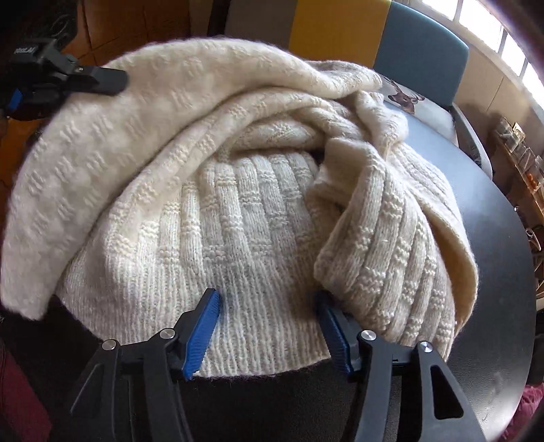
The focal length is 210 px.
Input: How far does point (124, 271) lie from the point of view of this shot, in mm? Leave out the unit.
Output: 100
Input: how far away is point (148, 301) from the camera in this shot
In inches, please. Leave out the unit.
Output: 4.1
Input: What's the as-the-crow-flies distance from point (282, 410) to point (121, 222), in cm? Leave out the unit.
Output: 15.0
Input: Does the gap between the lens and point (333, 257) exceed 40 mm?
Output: Yes.
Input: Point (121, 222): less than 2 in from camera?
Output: No.
